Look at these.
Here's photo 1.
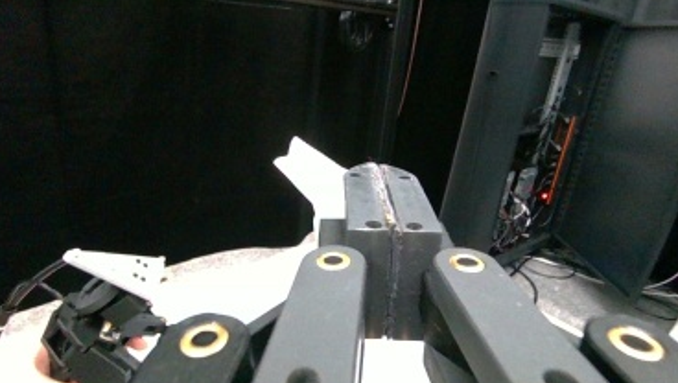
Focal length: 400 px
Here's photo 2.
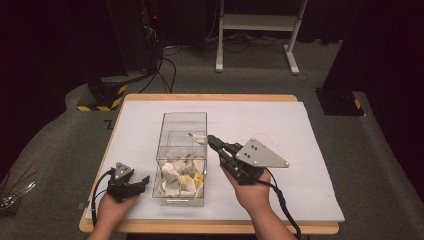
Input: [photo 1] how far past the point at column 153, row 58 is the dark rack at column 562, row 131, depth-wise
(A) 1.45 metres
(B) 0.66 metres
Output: B
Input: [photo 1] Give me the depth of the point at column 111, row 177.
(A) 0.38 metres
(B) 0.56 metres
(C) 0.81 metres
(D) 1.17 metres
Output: D
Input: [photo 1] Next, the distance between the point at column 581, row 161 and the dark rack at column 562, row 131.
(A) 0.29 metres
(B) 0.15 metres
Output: B
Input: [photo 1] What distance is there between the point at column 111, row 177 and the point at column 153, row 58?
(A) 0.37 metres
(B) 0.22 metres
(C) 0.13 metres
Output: A
